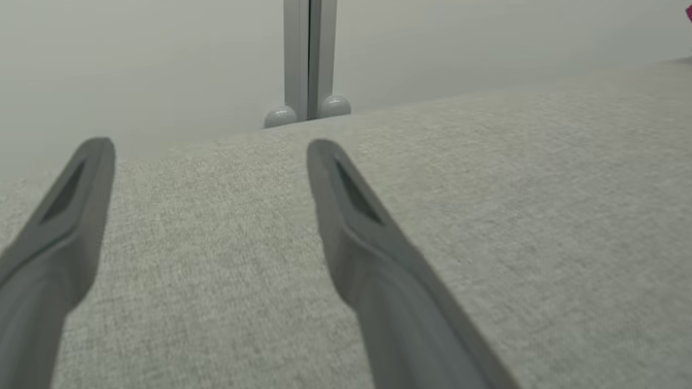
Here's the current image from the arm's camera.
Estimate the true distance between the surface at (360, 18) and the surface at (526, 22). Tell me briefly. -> ~23.7cm
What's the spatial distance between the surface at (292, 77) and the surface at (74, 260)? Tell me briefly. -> About 52.7cm apart.
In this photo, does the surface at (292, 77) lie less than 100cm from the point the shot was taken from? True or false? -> true
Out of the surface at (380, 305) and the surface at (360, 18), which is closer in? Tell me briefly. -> The surface at (380, 305), I think.
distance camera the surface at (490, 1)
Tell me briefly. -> Around 64.5cm.
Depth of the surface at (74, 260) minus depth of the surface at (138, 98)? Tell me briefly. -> Something like -42.8cm.
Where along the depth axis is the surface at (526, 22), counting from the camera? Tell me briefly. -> About 68.7cm from the camera.
